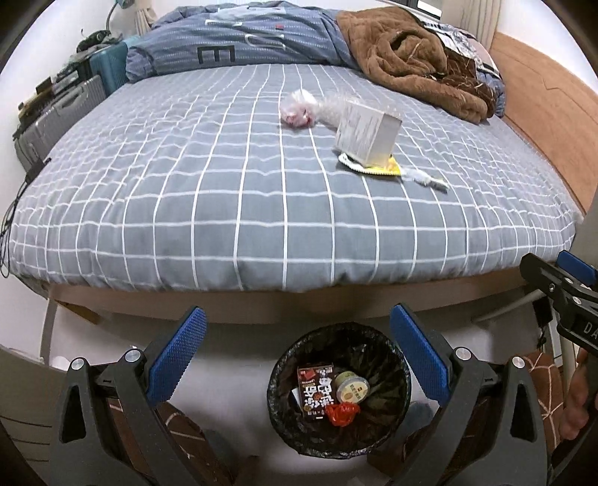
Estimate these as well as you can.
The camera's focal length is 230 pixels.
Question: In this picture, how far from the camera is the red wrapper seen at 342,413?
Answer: 17.3 inches.

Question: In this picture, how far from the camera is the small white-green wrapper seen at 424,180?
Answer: 10.4 inches.

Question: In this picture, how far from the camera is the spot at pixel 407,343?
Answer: 3.5 inches.

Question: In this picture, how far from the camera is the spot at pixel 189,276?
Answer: 9.1 inches.

